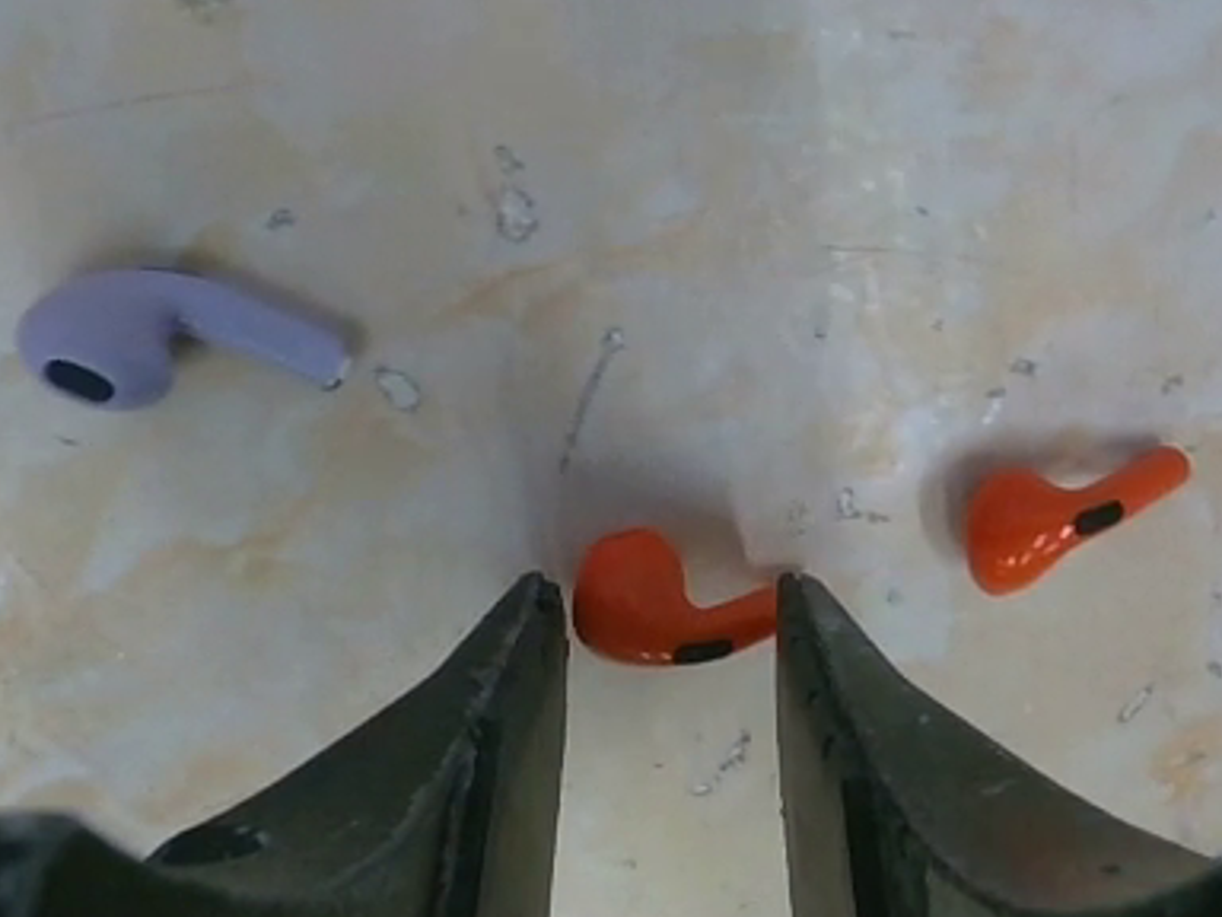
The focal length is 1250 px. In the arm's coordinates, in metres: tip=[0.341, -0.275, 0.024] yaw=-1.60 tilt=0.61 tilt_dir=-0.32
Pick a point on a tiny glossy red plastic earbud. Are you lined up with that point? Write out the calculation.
Tiny glossy red plastic earbud: pixel (650, 612)
Spot straight below the gripper: (667, 598)
Gap right in the image: about -0.003 m
Gap up in the image: about -0.002 m
Image right, in the arm's axes = (cos(yaw), sin(yaw)) = (cos(-1.60), sin(-1.60)) = (-0.029, -1.000)
Image up, in the arm's axes = (-sin(yaw), cos(yaw)) = (1.000, -0.029)
Move = gap right * image right + gap up * image up = -0.003 * (-0.029, -1.000) + (-0.002) * (1.000, -0.029) = (-0.002, 0.003) m
New position = tip + move = (0.341, -0.275) + (-0.002, 0.003) = (0.339, -0.272) m
Distance to move = sqrt((-0.002)^2 + 0.003^2) = 0.004 m
Lined up (within 0.02 m)? 0.004 < 0.02, so yes
